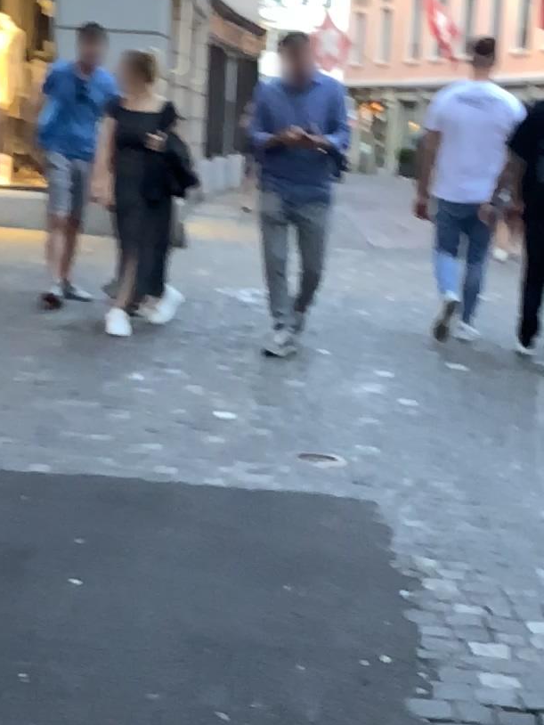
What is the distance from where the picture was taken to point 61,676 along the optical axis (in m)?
3.08

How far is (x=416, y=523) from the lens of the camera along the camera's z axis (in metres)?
4.46

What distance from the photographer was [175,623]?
11.3ft

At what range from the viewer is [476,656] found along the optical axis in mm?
3388

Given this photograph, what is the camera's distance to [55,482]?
461 cm
